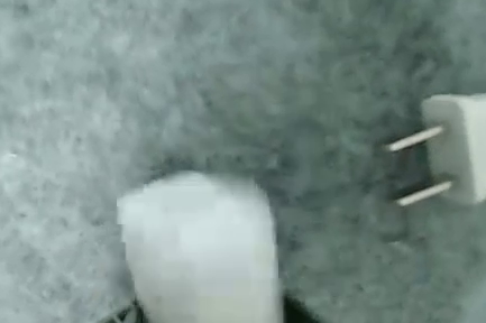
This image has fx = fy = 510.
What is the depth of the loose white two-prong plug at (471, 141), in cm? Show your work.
Real span: about 2.3 cm
Endpoints: (469, 95), (475, 204)
Apparent span = sqrt((475 - 469)^2 + (204 - 95)^2) = 109 px
Depth = focal length * real span / apparent span = 510 * 2.3 / 109 = 10.8 cm
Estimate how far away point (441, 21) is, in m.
0.111
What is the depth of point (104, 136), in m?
0.113
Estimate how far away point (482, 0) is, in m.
0.110
